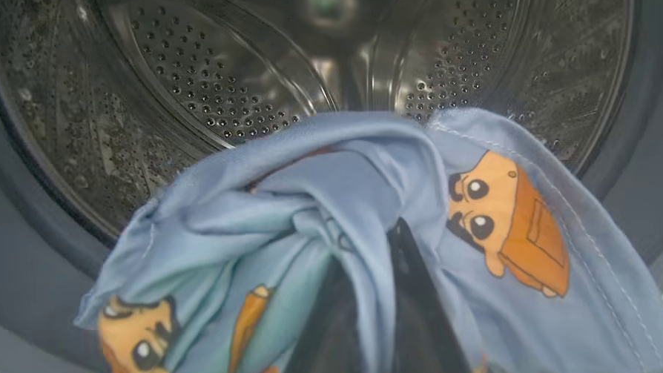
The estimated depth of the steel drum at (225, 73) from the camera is 40.6 centimeters.
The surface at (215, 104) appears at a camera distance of 41.2 centimeters.
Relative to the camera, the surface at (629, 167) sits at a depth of 15.6 centimeters.
